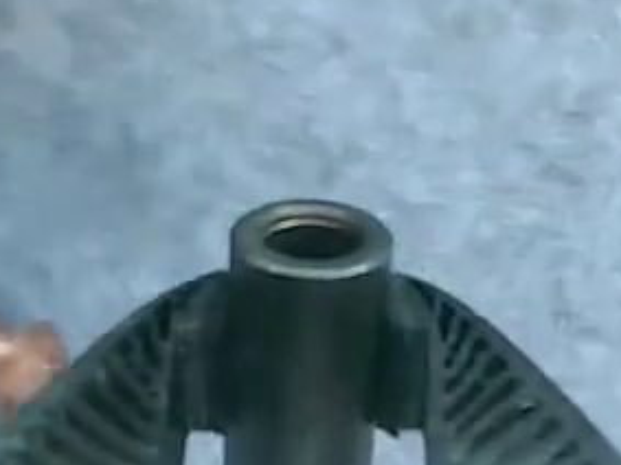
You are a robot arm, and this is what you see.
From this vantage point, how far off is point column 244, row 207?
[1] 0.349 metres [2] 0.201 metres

[2] 0.201 metres

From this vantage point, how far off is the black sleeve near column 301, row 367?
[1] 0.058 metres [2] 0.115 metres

[2] 0.115 metres

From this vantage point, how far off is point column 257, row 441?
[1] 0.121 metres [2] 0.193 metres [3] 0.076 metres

[1] 0.121 metres

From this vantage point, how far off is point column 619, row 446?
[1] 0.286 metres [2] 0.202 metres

[2] 0.202 metres

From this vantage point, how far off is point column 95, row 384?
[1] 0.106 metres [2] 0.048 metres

[1] 0.106 metres

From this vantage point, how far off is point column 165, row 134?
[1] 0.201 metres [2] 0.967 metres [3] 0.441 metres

[1] 0.201 metres

